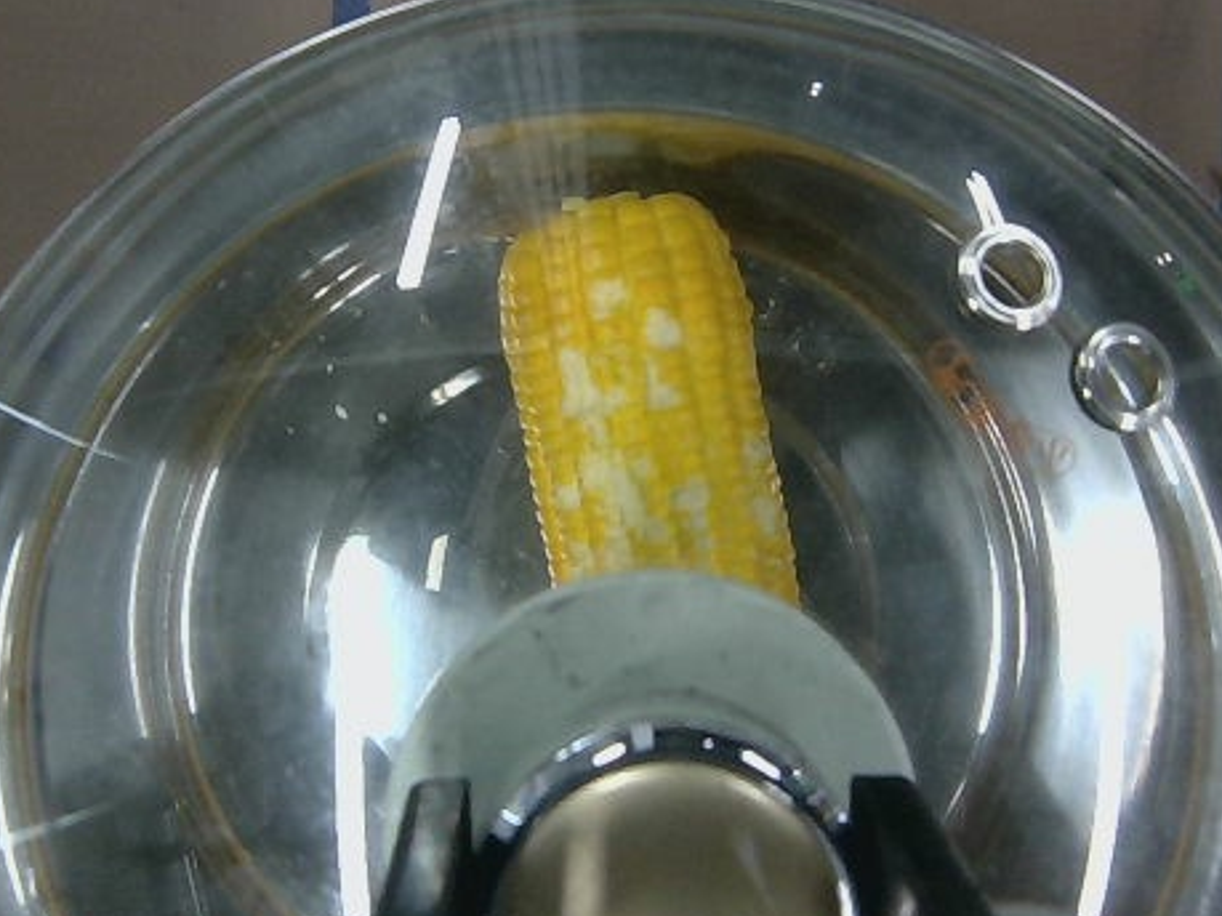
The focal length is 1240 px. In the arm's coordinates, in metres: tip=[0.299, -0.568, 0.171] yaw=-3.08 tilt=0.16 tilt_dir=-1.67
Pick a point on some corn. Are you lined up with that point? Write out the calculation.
Corn: at (624, 299)
Going straight down, the gripper lands at: (658, 845)
Offset right in the picture ≈ 0.002 m
Offset up in the picture ≈ 0.080 m
Picture right, in the arm's axes = (cos(yaw), sin(yaw)) = (cos(-3.08), sin(-3.08)) = (-0.998, -0.062)
Picture up, in the arm's axes = (-sin(yaw), cos(yaw)) = (0.062, -0.998)
Move = offset right × picture right + offset up × picture up = 0.002 × (-0.998, -0.062) + 0.080 × (0.062, -0.998) = (0.003, -0.080) m
Goal = tip + move = (0.299, -0.568) + (0.003, -0.080) = (0.302, -0.648) m
Distance to move = √(0.003² + (-0.080)²) = 0.080 m
Lined up (within 0.02 m)? 0.080 ≥ 0.02, so no
